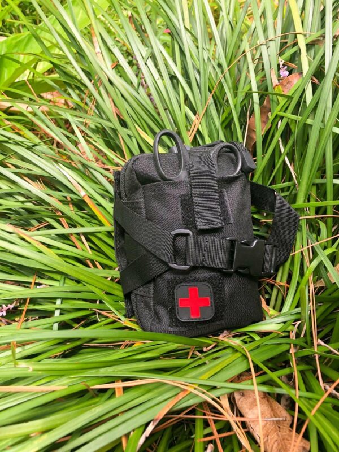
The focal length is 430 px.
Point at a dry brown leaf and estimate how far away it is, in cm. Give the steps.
Pixel: (266, 108)
Opposite edges: (246, 146), (295, 72)
Apparent size = √((295 − 246)² + (146 − 72)²) = 89 px
Actual size ≈ 10.2 cm
Depth = focal length × actual size ÷ apparent size = 430 × 10.2 ÷ 89 = 49.3 cm
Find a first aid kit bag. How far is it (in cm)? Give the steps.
Pixel: (195, 237)
Opposite edges: (173, 131), (200, 335)
Apparent size = √((200 − 173)² + (335 − 131)²) = 206 px
Actual size ≈ 20.1 cm
Depth = focal length × actual size ÷ apparent size = 430 × 20.1 ÷ 206 = 42.0 cm
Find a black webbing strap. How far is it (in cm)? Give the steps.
Pixel: (207, 245)
Opposite edges: (121, 272), (295, 233)
Apparent size = √((295 − 121)² + (272 − 233)²) = 178 px
Actual size ≈ 17.6 cm
Depth = focal length × actual size ÷ apparent size = 430 × 17.6 ÷ 178 = 42.5 cm
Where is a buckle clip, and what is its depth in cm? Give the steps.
Pixel: (248, 257)
Opposite edges: (222, 269), (274, 250)
Apparent size = √((274 − 222)² + (269 − 250)²) = 55 px
Actual size ≈ 5.5 cm
Depth = focal length × actual size ÷ apparent size = 430 × 5.5 ÷ 55 = 43.0 cm
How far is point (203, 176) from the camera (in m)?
0.41
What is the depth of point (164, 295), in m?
0.43
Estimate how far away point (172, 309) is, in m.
0.42
